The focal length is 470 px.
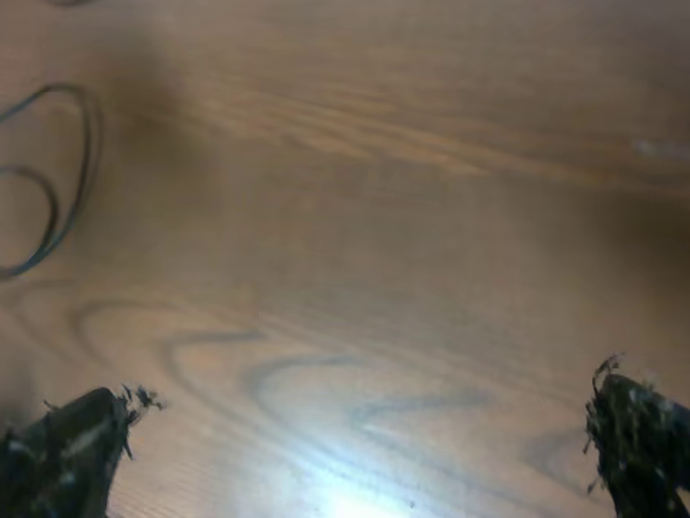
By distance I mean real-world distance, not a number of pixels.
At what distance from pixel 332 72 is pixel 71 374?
15.52 inches

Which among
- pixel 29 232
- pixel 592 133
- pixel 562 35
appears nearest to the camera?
pixel 592 133

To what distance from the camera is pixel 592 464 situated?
33.2 centimetres

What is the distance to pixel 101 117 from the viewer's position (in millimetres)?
521

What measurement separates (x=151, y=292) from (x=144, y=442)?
0.138 m

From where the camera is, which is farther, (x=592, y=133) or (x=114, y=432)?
(x=592, y=133)

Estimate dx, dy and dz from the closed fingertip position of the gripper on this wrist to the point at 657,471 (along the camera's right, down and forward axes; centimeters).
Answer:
(5.2, 0.1, -1.8)

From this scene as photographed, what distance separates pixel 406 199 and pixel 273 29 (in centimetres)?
24.1

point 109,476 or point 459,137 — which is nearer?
point 109,476

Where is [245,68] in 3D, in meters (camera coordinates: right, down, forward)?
(-0.105, -0.200, 0.487)

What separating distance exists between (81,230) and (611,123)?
0.519m

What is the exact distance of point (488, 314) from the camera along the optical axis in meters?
0.373

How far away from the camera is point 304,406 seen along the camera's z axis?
0.393m

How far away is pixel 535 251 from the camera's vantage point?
14.74 inches

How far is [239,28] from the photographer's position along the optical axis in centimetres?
50.0

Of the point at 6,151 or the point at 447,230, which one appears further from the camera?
the point at 6,151

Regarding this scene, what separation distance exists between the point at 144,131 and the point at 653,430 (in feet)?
1.735

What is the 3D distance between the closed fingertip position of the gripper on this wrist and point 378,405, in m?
0.297

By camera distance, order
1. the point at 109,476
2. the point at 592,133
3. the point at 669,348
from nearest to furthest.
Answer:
the point at 109,476 < the point at 669,348 < the point at 592,133

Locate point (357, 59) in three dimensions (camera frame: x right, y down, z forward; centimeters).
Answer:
(1.2, -19.5, 45.5)

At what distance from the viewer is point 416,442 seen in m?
0.365

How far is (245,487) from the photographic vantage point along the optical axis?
39.1 centimetres

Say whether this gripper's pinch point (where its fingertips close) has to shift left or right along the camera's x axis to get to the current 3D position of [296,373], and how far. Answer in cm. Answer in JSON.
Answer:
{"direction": "left", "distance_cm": 4.1}

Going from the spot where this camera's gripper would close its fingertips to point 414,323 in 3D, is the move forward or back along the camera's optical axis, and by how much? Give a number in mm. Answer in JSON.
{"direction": "forward", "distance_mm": 291}

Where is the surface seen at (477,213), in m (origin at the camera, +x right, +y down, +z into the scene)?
(0.112, -0.038, 0.393)

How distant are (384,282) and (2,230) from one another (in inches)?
17.33

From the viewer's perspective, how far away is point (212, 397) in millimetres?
416
